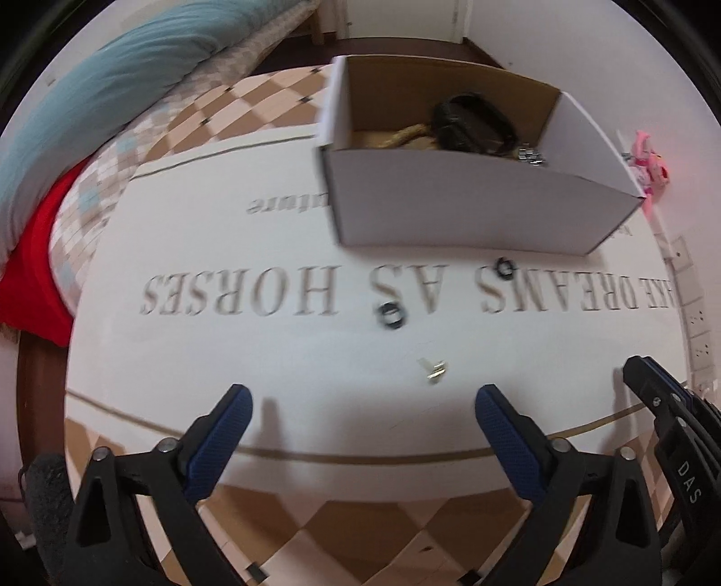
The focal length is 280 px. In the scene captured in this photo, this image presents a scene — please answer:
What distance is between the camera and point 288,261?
6.10 inches

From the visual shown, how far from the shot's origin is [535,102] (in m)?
0.141

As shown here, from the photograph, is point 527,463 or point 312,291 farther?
point 312,291

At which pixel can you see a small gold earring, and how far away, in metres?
(433, 369), 0.132 metres

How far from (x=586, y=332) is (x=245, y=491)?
0.220 metres

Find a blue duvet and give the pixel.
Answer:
[90, 90]

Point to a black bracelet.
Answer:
(473, 121)

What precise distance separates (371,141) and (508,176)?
12.7cm

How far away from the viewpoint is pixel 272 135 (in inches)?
7.86

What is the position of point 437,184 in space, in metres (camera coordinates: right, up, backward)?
(0.032, 0.052, -0.106)

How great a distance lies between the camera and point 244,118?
217 mm

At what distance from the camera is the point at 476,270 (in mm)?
149

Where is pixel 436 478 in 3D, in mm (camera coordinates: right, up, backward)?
(36, -83, -113)

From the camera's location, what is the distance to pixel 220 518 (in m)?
0.105

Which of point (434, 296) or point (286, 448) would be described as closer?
point (286, 448)

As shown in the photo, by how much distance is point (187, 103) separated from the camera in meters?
0.261

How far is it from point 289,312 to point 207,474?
0.309 ft

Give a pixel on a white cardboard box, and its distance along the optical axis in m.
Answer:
(477, 216), 0.126 m

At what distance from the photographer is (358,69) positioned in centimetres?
13.8

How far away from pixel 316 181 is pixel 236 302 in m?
0.098

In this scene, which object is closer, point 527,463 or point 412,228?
point 527,463
